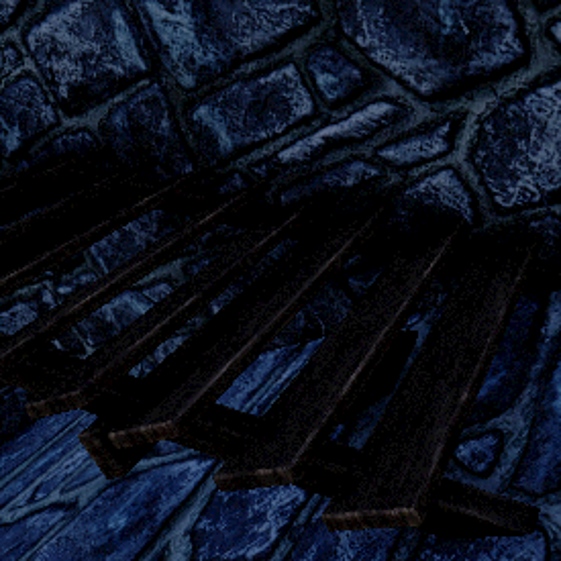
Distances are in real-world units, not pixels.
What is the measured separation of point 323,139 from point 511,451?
74.7 inches

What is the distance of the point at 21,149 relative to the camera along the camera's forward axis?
15.6 ft

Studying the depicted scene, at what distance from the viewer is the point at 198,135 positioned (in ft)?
12.7

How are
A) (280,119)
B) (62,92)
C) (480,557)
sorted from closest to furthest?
(480,557) < (280,119) < (62,92)

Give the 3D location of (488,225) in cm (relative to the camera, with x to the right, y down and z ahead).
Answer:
(106, -28, 315)

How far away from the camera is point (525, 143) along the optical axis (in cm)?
283

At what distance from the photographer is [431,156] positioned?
10.3ft

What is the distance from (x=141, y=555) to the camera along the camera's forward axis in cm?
306

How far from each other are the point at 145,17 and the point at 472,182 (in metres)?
1.99

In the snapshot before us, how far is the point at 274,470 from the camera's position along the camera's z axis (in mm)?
2050

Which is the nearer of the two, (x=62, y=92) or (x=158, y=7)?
(x=158, y=7)

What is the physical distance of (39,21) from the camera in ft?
13.3

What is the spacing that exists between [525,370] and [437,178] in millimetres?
1094

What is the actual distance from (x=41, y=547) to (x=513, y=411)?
2.52 m

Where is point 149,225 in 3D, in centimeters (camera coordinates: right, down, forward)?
(-79, -38, 446)

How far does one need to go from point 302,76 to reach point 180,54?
2.49ft

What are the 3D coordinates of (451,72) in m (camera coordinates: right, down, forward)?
(0.80, -0.97, 2.85)

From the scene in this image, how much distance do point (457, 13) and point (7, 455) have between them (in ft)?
15.3

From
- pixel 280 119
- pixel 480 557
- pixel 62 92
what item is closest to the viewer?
pixel 480 557

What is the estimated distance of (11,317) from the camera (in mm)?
5818

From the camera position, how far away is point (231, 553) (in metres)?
2.67

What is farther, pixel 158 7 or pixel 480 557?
pixel 158 7
